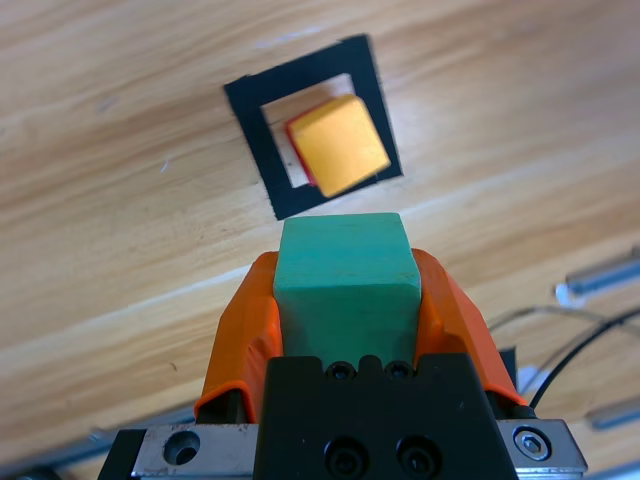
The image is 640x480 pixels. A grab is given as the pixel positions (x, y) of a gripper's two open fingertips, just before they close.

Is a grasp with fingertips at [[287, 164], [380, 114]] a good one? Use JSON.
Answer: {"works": true}

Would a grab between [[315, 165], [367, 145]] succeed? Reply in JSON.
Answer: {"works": false, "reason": "too_narrow"}

